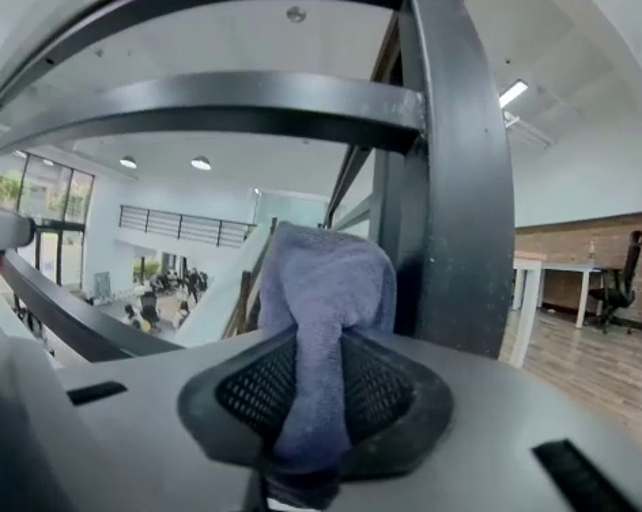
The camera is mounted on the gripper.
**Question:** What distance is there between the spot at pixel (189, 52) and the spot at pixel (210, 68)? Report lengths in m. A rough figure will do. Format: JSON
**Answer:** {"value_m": 0.5}

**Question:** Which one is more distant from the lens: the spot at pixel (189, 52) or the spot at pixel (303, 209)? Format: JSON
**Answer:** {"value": "spot at pixel (303, 209)"}

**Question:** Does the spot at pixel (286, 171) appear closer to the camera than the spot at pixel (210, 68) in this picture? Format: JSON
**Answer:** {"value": false}

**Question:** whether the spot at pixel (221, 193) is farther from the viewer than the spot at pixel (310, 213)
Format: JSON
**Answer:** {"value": false}

